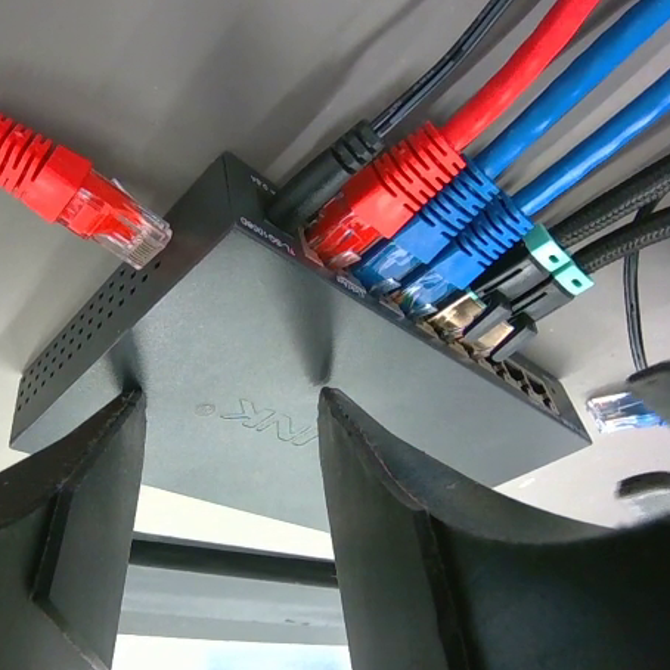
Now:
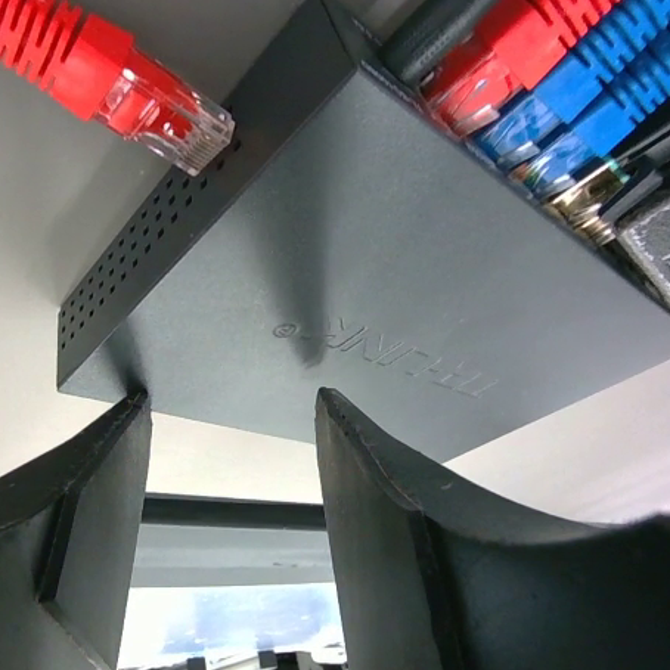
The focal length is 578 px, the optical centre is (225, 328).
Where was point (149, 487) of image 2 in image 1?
[160, 533]
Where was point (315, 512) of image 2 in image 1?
[320, 569]
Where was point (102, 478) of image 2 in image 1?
on the gripper
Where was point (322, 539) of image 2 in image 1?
[328, 597]
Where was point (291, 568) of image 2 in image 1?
[297, 627]
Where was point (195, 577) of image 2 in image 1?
[202, 630]
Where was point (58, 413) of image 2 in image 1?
hidden
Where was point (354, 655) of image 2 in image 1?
on the gripper
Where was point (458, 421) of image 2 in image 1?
hidden
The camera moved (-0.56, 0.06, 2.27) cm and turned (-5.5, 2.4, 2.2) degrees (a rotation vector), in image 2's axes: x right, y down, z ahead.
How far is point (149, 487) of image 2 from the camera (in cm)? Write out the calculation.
In image 1: (160, 533)
Lens distortion: small
With the camera's turn undone = (160, 533) rotated by (5.5, -2.4, -2.2) degrees = (144, 476)
Parallax in y = 476 - 487 = -11 px
Pixels from centre = 476 - 328 = 148 px
Depth = (focal length · move down - pixels from centre · move ahead) / parallax = (578 · 0.06 - 148 · 2.27) / (-11) = (34.68 - 335.96) / (-11) = -301.28 / (-11) = 27.4 cm
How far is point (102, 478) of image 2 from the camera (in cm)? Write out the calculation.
In image 1: it moves with the camera, so can't triangulate
Depth ≈ 9.9 cm
